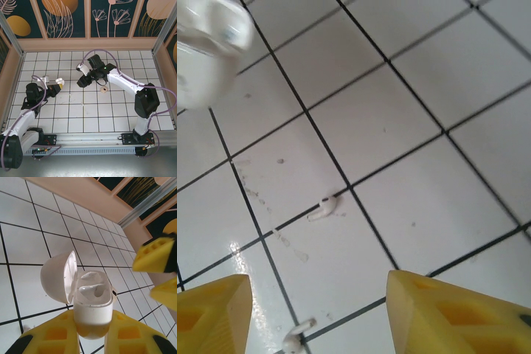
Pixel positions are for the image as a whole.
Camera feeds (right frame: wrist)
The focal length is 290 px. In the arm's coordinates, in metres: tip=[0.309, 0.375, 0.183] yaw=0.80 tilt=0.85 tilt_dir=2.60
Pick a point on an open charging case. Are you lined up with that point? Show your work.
Open charging case: at (186, 48)
Spot straight below the gripper: (368, 287)
Offset right in the picture ≈ -0.046 m
Offset up in the picture ≈ 0.090 m
Picture right, in the arm's axes = (cos(yaw), sin(yaw)) = (cos(0.80), sin(0.80)) = (0.697, 0.717)
Picture up, in the arm's axes = (-sin(yaw), cos(yaw)) = (-0.717, 0.697)
Move = offset right × picture right + offset up × picture up = -0.046 × (0.697, 0.717) + 0.090 × (-0.717, 0.697) = (-0.097, 0.030) m
Goal = tip + move = (0.309, 0.375) + (-0.097, 0.030) = (0.212, 0.405) m
Distance to move = √((-0.097)² + 0.030²) = 0.102 m
Lined up (within 0.02 m)? 0.102 ≥ 0.02, so no
